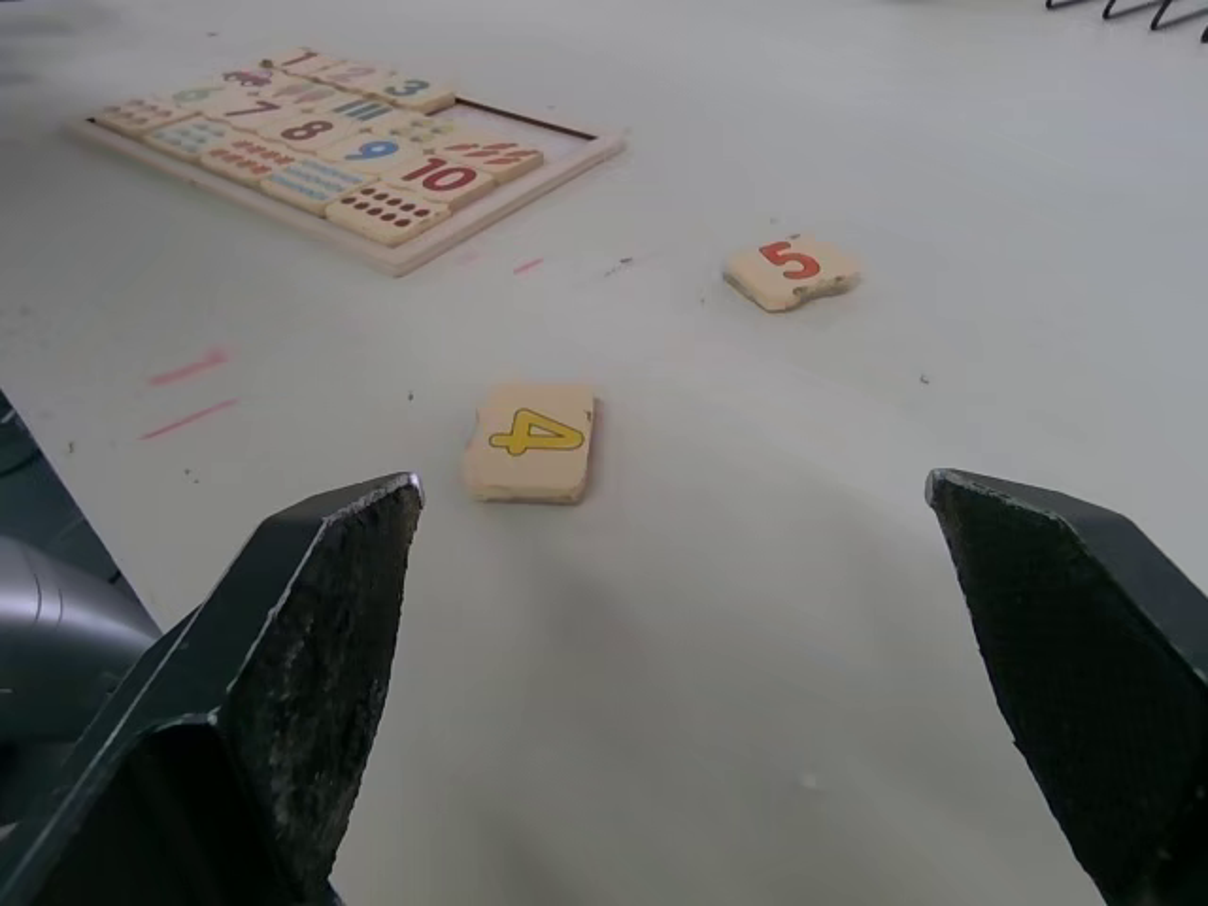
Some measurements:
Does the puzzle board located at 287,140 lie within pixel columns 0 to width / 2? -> yes
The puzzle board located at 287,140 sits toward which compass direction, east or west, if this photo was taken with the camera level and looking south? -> east
